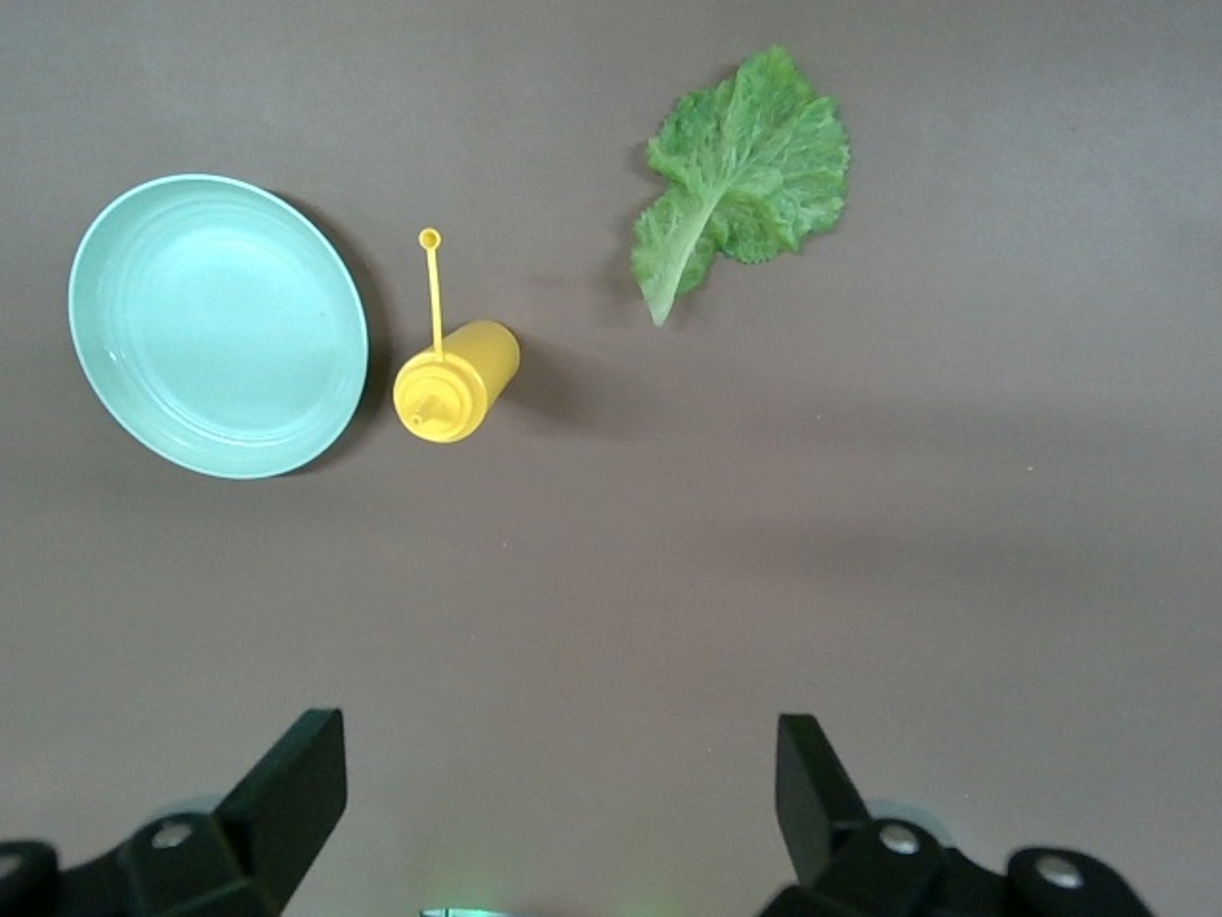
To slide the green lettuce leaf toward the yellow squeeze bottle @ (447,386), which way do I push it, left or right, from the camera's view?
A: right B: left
B
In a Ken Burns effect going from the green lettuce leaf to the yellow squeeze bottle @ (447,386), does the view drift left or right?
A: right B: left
B
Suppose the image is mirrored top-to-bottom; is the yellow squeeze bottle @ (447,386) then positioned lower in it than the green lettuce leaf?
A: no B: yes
A
